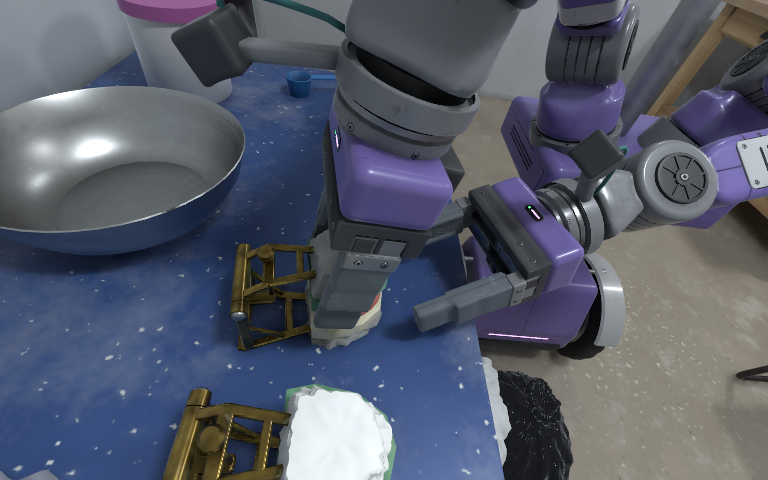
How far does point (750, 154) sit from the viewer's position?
289mm

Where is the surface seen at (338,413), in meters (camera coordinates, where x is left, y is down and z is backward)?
(0.023, 0.087, -0.176)

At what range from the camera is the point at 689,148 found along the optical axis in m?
0.283

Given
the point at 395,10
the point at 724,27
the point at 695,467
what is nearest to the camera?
the point at 395,10

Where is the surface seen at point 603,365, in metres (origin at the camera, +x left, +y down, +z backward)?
(-0.765, 0.438, -1.226)

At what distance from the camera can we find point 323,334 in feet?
0.883

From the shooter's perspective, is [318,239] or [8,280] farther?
[8,280]

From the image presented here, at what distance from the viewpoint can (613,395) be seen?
3.787ft

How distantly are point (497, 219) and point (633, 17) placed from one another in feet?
1.468

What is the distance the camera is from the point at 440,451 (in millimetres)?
243

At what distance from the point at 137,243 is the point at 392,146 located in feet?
0.771

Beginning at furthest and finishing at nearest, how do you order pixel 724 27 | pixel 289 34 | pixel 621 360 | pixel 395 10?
pixel 724 27 → pixel 621 360 → pixel 289 34 → pixel 395 10

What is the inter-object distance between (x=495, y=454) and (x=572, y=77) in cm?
57.4

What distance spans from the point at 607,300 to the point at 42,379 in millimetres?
1141

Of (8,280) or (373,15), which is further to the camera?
(8,280)

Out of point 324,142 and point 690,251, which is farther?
point 690,251

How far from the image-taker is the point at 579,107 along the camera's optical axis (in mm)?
590

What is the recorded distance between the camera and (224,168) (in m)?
0.381

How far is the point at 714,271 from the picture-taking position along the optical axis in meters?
1.659

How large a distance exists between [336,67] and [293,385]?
215mm

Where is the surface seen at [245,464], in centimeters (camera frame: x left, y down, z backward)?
(8.7, 14.1, -22.2)

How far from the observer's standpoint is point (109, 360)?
25.2cm

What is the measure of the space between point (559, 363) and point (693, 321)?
0.695 m
